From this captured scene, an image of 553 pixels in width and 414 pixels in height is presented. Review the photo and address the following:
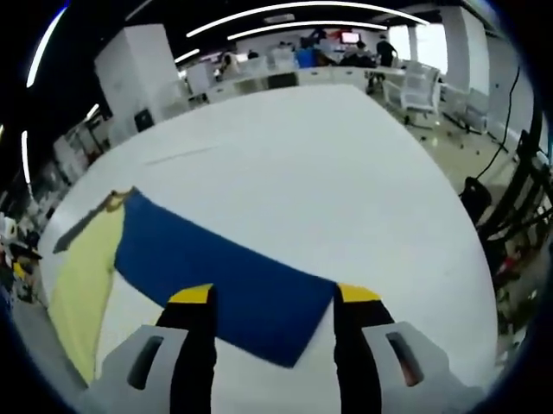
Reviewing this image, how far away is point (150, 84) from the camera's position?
1.89m

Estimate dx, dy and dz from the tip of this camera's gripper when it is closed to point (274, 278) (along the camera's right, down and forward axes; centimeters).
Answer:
(-1.1, 1.1, 3.5)

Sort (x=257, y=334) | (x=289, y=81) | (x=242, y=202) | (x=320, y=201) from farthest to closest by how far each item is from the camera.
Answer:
(x=289, y=81) > (x=242, y=202) > (x=320, y=201) > (x=257, y=334)

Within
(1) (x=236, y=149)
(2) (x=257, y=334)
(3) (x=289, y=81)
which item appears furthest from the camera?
(3) (x=289, y=81)

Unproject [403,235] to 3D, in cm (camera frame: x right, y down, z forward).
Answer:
(14.1, 3.1, 16.1)

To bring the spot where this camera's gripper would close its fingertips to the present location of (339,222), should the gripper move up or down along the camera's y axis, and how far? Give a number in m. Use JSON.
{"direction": "up", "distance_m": 0.038}

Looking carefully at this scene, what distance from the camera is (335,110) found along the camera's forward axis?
442 mm

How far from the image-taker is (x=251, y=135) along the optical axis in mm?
404

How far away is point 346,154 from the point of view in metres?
0.28

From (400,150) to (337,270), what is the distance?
0.26 metres

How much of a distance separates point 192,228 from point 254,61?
7.505ft

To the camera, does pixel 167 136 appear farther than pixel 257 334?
Yes

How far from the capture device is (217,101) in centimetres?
202.6

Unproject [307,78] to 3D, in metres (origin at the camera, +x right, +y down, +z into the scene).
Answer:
(0.379, -1.471, 1.691)

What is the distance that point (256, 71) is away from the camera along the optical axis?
1771 mm

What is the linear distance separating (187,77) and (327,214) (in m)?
2.67

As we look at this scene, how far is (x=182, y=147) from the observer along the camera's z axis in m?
0.47

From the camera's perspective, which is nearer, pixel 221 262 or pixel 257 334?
pixel 257 334

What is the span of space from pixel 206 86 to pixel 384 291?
8.689 ft

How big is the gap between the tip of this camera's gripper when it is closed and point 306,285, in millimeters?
32

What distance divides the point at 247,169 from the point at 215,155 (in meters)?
0.12

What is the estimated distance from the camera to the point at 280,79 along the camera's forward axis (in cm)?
255.2

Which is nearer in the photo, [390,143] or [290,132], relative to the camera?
[390,143]

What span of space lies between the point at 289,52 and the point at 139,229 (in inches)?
92.62

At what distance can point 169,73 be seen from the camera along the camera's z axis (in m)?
2.20

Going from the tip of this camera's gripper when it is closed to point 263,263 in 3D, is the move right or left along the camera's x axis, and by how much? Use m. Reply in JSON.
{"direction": "left", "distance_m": 0.022}

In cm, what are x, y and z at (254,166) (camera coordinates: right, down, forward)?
(-3.3, -6.8, 30.5)
